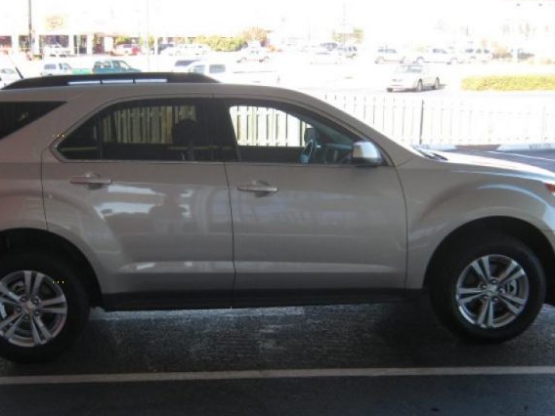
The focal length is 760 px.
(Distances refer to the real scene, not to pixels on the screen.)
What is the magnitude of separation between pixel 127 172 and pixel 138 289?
2.57ft

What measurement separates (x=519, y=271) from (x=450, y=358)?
78 cm

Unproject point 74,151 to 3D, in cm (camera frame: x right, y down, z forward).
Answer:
(-136, -38, 502)

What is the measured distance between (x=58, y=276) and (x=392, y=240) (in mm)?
2256

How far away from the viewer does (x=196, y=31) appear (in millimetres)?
52494

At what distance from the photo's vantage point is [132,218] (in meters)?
4.94

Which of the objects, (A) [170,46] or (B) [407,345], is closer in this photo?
(B) [407,345]

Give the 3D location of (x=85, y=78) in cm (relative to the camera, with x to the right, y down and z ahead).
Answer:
(-140, -95, 552)

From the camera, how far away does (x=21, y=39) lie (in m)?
62.7

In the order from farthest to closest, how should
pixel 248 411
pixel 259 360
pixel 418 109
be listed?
pixel 418 109 > pixel 259 360 > pixel 248 411

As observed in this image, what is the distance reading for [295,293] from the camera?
17.0 ft

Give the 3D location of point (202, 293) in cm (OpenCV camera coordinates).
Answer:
(-51, 58, 510)

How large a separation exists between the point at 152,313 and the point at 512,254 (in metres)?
2.89

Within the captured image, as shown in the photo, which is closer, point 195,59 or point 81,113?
point 81,113

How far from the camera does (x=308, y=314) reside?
6.28 metres

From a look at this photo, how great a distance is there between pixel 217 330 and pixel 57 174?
179 cm

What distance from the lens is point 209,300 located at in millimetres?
5125

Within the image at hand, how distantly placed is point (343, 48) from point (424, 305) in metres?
69.5

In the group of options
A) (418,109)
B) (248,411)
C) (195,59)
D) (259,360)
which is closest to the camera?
(248,411)

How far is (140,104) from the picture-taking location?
518 centimetres

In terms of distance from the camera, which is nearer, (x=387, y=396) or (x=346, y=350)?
(x=387, y=396)

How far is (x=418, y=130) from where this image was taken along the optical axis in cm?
1892

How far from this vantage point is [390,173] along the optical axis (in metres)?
5.23
